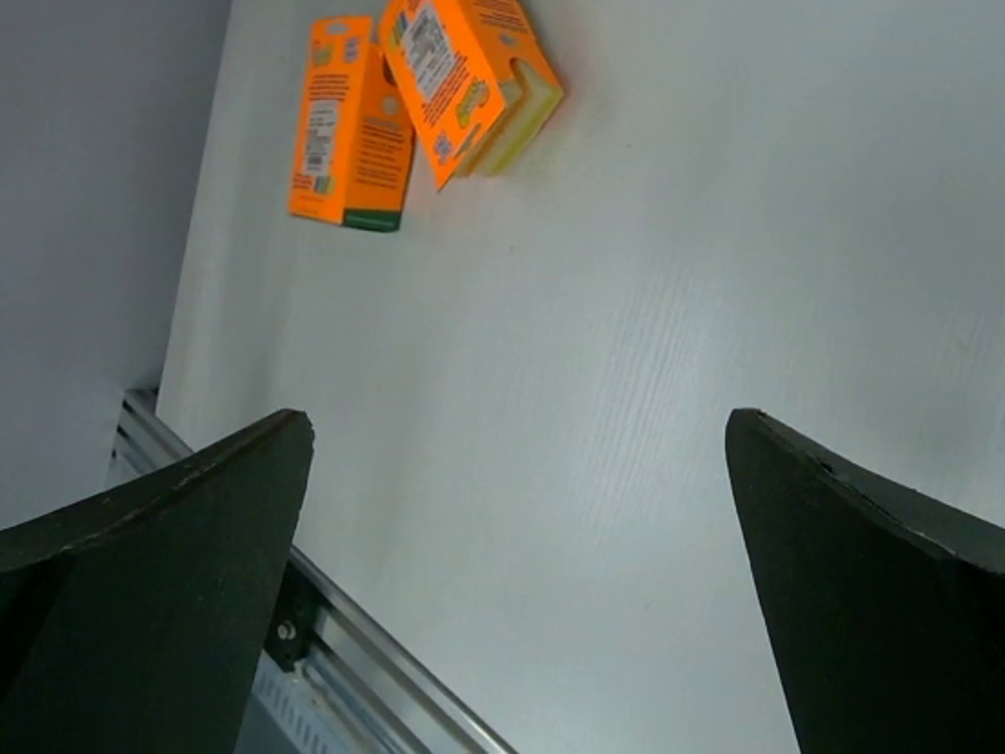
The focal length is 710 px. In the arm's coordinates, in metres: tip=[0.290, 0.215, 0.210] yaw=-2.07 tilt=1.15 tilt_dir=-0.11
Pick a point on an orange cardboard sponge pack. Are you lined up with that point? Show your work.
Orange cardboard sponge pack: pixel (466, 59)
Where the gripper would land if lowered straight down: (815, 421)
Error right in the image ≈ -0.148 m
Error up in the image ≈ 0.184 m
Image right, in the arm's axes = (cos(yaw), sin(yaw)) = (cos(-2.07), sin(-2.07)) = (-0.479, -0.878)
Image up, in the arm's axes = (-sin(yaw), cos(yaw)) = (0.878, -0.479)
Move = error right × image right + error up × image up = -0.148 × (-0.479, -0.878) + 0.184 × (0.878, -0.479) = (0.232, 0.042) m
New position = tip + move = (0.290, 0.215) + (0.232, 0.042) = (0.522, 0.257) m
Distance to move = √(0.232² + 0.042²) = 0.236 m
Lined up (within 0.02 m)? 0.236 ≥ 0.02, so no
